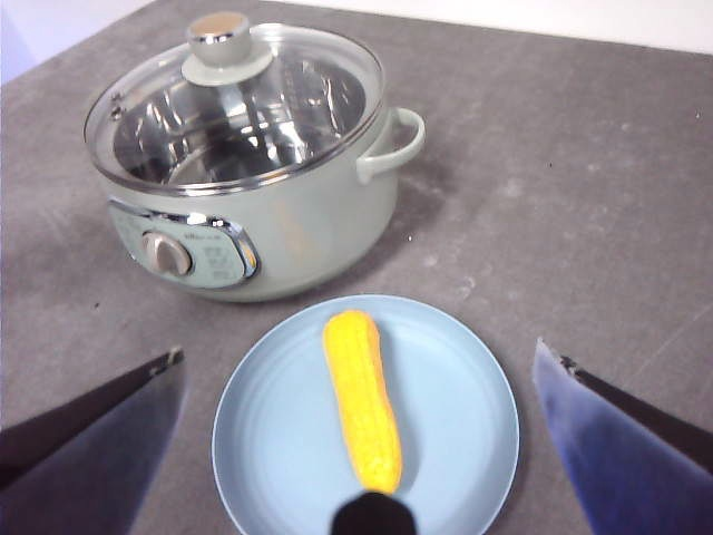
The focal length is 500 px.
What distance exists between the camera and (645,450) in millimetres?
77

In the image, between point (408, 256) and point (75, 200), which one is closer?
point (408, 256)

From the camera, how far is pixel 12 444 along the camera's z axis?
7.1 centimetres

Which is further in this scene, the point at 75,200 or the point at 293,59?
the point at 75,200

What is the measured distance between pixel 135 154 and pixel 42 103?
431 mm

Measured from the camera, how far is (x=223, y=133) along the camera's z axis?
49.2cm

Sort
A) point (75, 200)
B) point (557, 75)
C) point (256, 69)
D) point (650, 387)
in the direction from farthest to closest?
point (557, 75) > point (75, 200) > point (256, 69) > point (650, 387)

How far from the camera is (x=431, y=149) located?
1.818ft

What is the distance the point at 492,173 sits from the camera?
51.8 cm

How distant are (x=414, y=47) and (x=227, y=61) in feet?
1.362

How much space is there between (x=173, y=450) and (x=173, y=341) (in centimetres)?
9.5

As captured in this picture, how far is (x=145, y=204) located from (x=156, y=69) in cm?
17.1

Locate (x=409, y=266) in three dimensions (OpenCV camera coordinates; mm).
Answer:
(39, 1, 447)

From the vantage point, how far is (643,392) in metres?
0.350

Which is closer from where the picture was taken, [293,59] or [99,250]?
[293,59]

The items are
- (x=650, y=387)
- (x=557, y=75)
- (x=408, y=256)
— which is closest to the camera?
(x=650, y=387)

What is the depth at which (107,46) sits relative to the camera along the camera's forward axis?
2.704 ft

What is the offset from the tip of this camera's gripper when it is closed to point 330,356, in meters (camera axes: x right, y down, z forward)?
(-0.025, 0.039, 0.225)

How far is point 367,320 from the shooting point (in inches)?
14.57

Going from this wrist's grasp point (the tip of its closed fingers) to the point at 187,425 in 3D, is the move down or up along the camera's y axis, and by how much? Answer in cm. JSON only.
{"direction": "down", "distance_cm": 9.0}

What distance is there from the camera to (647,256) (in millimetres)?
426

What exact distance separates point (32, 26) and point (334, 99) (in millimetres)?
1203

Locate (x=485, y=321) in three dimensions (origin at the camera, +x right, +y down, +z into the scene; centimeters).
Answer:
(9.6, 4.4, 40.2)

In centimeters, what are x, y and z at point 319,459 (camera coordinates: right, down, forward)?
(-0.8, 3.4, 8.9)

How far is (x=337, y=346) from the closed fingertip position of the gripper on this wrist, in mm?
224

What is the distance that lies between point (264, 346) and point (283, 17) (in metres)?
0.656

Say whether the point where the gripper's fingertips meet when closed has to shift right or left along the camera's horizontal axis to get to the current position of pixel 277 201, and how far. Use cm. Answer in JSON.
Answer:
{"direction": "left", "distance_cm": 5.9}
